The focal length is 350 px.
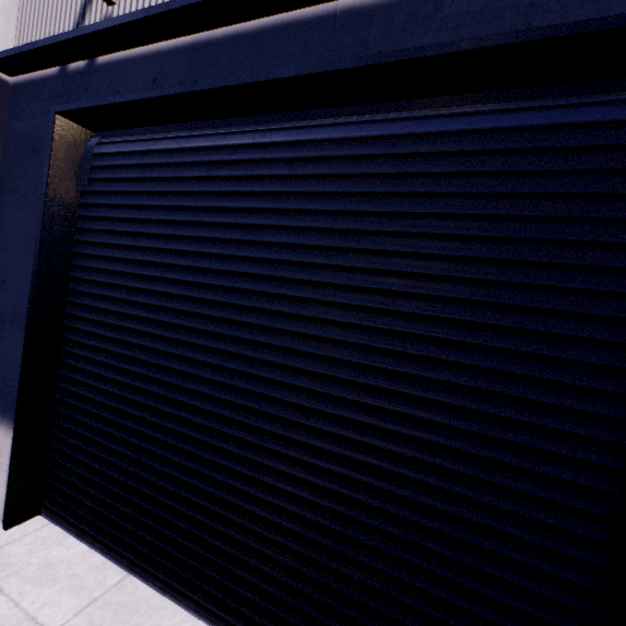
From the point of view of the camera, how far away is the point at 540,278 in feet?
6.88

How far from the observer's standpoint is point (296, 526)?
8.97 feet

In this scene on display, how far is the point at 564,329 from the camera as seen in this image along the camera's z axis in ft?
6.73

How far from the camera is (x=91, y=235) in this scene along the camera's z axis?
3709 mm

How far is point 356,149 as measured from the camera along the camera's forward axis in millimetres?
2537

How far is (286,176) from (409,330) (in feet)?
5.05

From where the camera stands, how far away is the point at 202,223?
122 inches

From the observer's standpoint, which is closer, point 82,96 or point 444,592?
point 444,592

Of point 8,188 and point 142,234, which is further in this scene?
point 8,188

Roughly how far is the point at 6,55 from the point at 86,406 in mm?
3731

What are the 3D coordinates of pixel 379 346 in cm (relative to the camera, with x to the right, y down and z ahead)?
(47, 23, 248)

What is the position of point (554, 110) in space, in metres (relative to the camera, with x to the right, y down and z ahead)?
(1.45, -1.22, 2.08)

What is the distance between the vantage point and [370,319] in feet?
8.20

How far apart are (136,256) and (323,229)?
2.01 m

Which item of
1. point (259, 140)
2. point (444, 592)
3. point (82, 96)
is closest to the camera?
point (444, 592)

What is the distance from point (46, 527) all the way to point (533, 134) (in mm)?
5694

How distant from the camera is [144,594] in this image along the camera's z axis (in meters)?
3.23

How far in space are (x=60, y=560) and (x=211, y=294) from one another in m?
3.02

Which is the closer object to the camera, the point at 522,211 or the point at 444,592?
the point at 522,211

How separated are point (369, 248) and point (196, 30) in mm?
2288

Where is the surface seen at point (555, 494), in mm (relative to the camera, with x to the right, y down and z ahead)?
(1392, 1037, 2080)

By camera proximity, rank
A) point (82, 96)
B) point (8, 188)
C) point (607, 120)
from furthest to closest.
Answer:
point (8, 188) → point (82, 96) → point (607, 120)

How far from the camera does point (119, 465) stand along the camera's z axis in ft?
11.5
